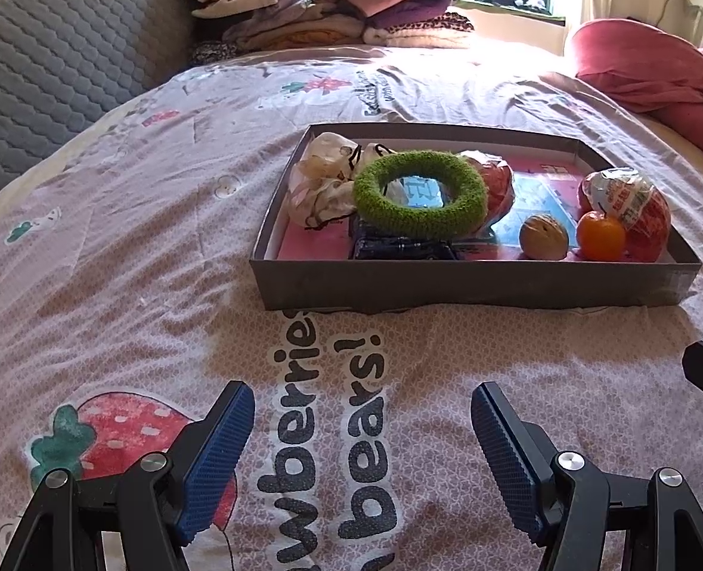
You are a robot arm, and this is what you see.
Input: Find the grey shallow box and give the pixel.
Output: (468, 290)
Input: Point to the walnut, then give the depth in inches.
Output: (544, 238), 7.9 inches
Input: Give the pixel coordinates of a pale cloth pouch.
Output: (322, 180)
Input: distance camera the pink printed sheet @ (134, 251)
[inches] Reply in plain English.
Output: The camera is separated from the pink printed sheet @ (134, 251) by 9.4 inches.
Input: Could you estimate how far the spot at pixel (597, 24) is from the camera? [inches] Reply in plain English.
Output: Looking through the camera, the spot at pixel (597, 24) is about 22.3 inches away.
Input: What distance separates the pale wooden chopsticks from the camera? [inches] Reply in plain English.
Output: I can't spot any pale wooden chopsticks.
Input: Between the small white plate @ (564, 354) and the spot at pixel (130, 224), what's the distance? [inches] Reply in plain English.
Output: I don't see the small white plate anywhere in the frame.
